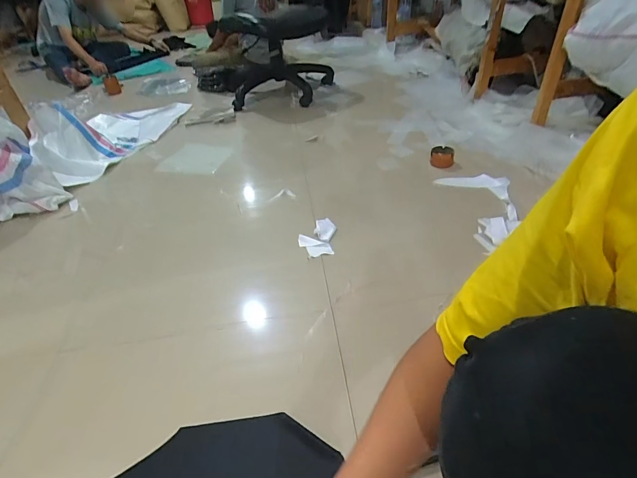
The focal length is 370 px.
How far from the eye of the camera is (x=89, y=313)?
0.848m

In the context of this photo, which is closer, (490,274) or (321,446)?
(490,274)

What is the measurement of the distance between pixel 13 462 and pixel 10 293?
48.4 centimetres

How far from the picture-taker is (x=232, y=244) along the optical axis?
3.388 feet

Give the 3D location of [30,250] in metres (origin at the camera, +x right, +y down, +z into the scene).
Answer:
(-0.807, 0.032, 1.034)

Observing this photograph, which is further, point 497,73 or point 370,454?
point 497,73

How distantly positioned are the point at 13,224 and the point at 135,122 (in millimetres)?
660

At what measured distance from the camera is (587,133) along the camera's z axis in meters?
1.438

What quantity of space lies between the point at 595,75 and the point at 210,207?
1.349 metres

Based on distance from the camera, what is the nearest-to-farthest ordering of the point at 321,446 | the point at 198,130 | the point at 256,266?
the point at 321,446 < the point at 256,266 < the point at 198,130

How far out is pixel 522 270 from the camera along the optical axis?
31.2 centimetres

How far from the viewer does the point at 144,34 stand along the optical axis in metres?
2.294

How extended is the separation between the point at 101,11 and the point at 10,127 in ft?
4.421

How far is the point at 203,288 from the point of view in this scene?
0.905 m

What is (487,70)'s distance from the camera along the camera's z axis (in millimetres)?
1659

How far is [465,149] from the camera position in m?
1.322

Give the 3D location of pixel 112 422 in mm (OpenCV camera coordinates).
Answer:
(-360, 321, 647)

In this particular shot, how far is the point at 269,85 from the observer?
191.0 cm

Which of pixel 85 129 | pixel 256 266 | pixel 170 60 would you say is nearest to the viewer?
pixel 256 266

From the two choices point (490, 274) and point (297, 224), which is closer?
point (490, 274)

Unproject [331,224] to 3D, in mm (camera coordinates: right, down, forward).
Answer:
(36, -43, 1061)

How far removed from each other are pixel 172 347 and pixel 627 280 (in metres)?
0.753

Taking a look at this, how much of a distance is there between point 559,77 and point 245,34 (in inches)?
49.36
